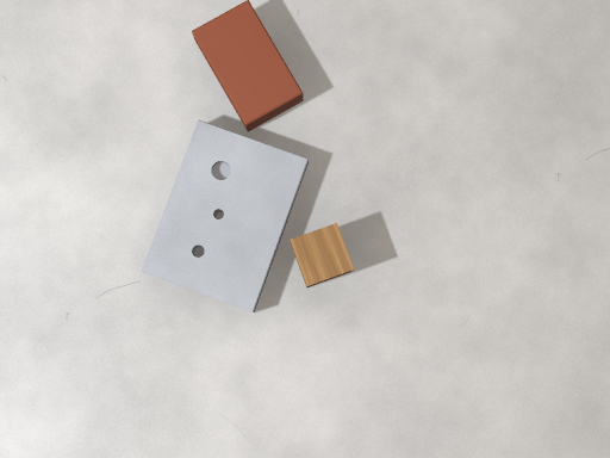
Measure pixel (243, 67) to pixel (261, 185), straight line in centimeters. 6 cm.
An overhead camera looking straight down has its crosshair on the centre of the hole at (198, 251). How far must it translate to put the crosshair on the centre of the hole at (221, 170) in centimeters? 4 cm.
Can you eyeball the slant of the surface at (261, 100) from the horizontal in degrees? 0°.
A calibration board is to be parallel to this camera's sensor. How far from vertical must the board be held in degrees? 84°.
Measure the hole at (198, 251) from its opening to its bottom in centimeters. 1 cm.
